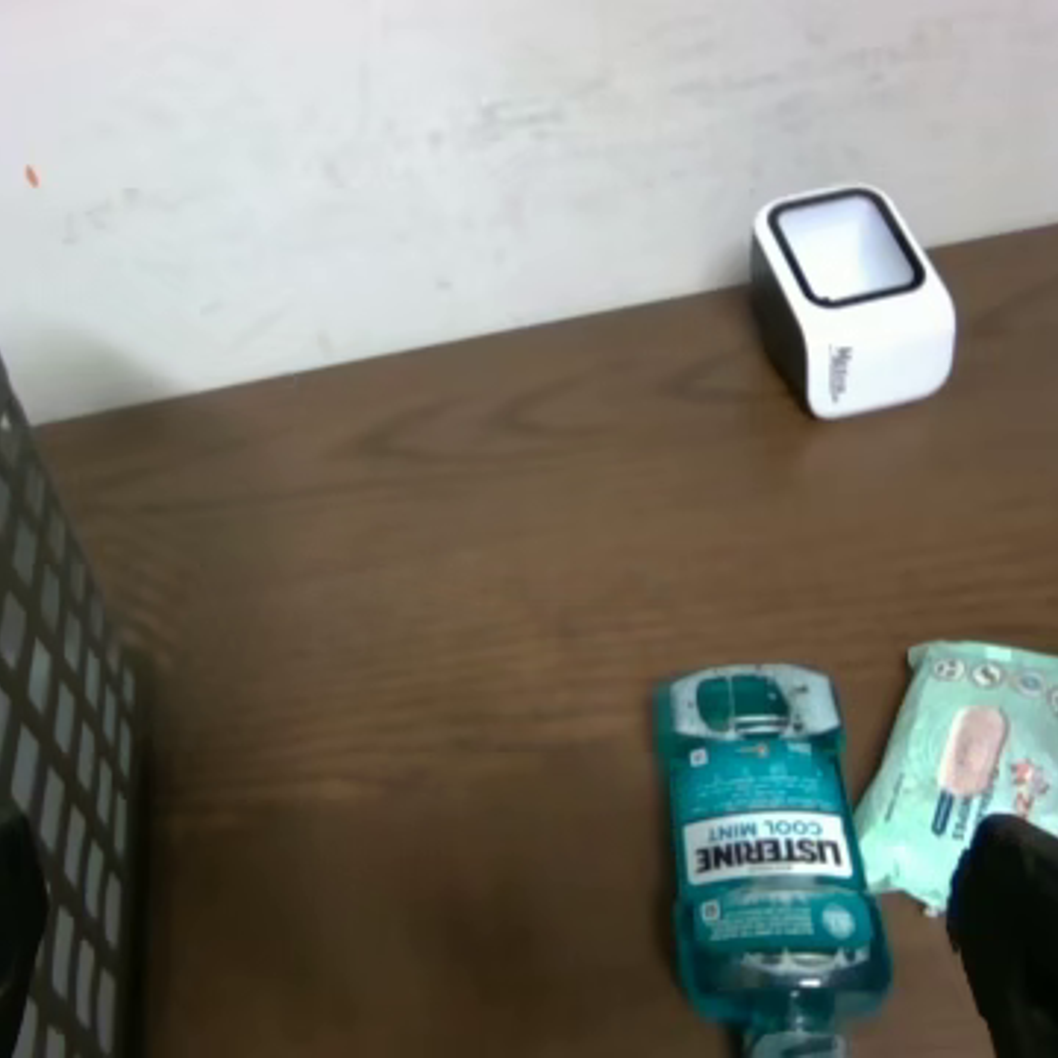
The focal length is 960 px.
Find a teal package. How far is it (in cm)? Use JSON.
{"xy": [1006, 706], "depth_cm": 37.4}
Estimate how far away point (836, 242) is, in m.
0.552
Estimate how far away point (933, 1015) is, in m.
0.329
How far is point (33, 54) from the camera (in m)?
0.523
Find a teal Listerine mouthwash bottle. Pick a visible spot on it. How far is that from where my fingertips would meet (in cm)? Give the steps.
Where the fingertips would meet: pixel (480, 868), depth ≈ 9.5 cm
Teal Listerine mouthwash bottle: pixel (786, 968), depth ≈ 31.3 cm
Forward = object depth - fingertip depth = 31.3 - 9.5 = 21.8 cm
Right of the fingertips ≈ 9.9 cm
Down from the fingertips ≈ 11.1 cm
Total distance = √(forward² + right² + down²) = √(21.8² + 9.9² + 11.1²) = 26.4 cm
